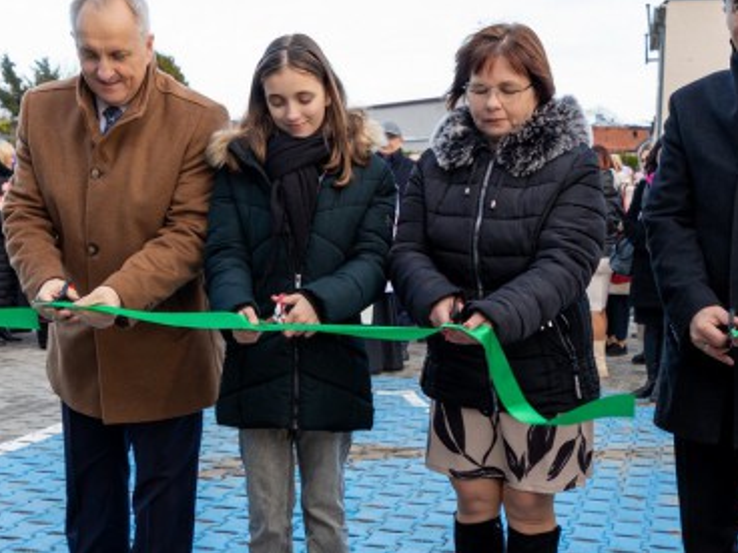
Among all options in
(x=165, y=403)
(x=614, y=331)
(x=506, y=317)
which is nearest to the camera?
(x=506, y=317)

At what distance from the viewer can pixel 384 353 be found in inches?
399

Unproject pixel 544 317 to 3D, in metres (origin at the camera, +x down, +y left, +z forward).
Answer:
(0.12, -0.52, 3.10)

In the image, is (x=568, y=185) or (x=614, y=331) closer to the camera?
(x=568, y=185)

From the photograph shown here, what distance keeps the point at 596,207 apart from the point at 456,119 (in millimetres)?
539

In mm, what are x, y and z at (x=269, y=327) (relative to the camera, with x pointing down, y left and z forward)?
(162, 308, 3301)

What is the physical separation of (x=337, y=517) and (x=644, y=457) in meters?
3.82

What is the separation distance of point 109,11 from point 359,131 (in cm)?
90

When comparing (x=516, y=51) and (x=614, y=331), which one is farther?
(x=614, y=331)

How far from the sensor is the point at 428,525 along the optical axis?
5327 mm

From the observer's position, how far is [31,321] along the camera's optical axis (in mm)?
4125

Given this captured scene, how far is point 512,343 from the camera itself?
10.6ft

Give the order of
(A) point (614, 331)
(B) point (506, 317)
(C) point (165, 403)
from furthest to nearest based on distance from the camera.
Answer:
1. (A) point (614, 331)
2. (C) point (165, 403)
3. (B) point (506, 317)

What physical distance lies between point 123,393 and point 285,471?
65cm

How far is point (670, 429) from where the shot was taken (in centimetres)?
321

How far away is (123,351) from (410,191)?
116 cm

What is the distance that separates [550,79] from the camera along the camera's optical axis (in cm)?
327

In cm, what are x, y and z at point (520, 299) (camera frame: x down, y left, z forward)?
(7, -44, 304)

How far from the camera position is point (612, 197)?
9.10m

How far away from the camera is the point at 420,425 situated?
25.6 ft

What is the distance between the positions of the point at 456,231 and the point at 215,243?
821 mm

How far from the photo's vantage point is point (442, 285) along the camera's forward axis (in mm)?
3233

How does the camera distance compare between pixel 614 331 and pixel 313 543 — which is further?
pixel 614 331
